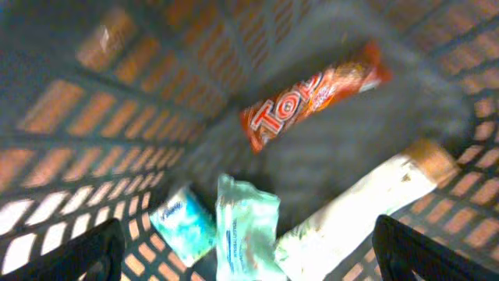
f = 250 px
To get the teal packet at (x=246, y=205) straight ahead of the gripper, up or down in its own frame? down
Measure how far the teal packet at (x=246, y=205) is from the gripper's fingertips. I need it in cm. 17.9 cm
